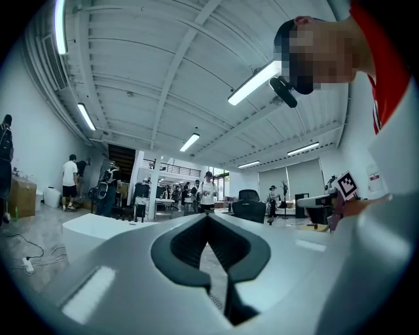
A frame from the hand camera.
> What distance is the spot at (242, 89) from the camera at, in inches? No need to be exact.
49 inches
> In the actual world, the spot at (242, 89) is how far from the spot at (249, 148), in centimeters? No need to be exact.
282 centimeters
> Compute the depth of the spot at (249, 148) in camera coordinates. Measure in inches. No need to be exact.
148 inches
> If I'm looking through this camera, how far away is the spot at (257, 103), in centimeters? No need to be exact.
179 centimeters
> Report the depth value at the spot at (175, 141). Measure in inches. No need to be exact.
140 inches
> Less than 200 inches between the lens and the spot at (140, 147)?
Yes
